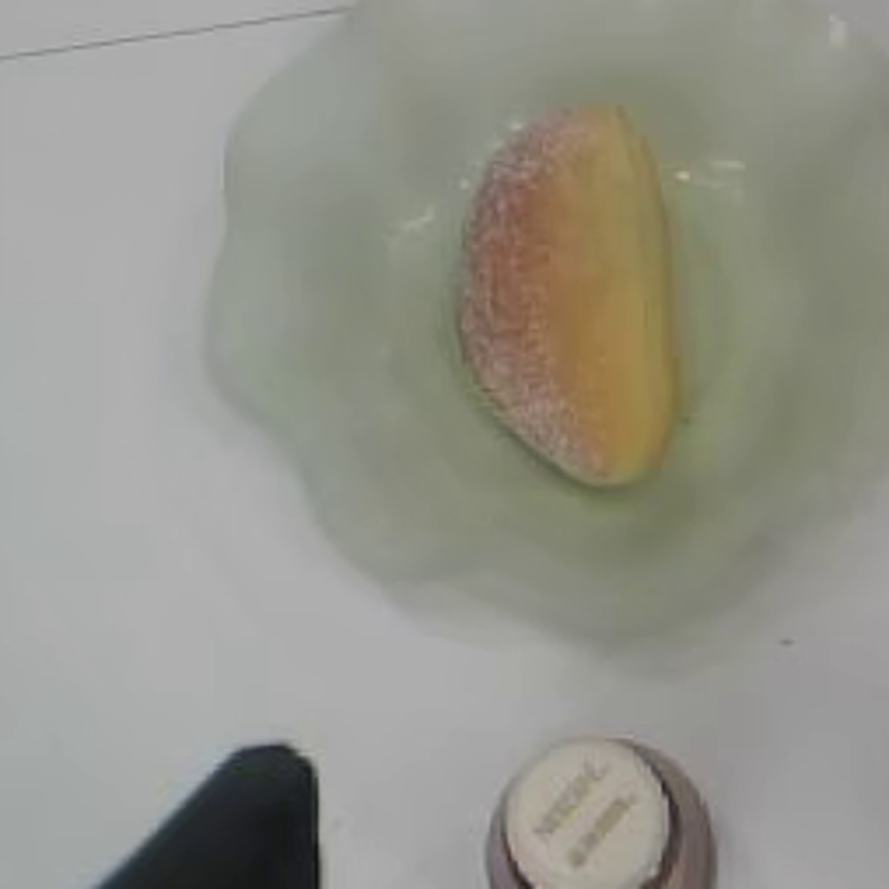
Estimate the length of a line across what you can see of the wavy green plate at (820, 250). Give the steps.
Physical size ≈ 21.4 cm
Opposite edges: (310, 487), (865, 44)
Apparent size = √((865 − 310)² + (487 − 44)²) = 710 px
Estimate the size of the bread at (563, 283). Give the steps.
Physical size ≈ 10.7 cm
Opposite edges: (553, 116), (576, 476)
Apparent size = √((576 − 553)² + (476 − 116)²) = 361 px
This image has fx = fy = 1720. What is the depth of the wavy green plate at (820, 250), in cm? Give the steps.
Depth = focal length × physical size ÷ apparent size = 1720 × 21.4 ÷ 710 = 51.8 cm
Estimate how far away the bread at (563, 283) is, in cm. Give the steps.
Depth = focal length × physical size ÷ apparent size = 1720 × 10.7 ÷ 361 = 51.0 cm
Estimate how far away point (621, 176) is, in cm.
50.2
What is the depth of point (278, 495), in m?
0.536
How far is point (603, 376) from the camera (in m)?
0.485
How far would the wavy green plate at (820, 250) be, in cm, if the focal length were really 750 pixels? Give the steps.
Depth = focal length × physical size ÷ apparent size = 750 × 21.4 ÷ 710 = 22.6 cm
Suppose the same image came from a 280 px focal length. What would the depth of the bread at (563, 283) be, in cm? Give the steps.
Depth = focal length × physical size ÷ apparent size = 280 × 10.7 ÷ 361 = 8.3 cm
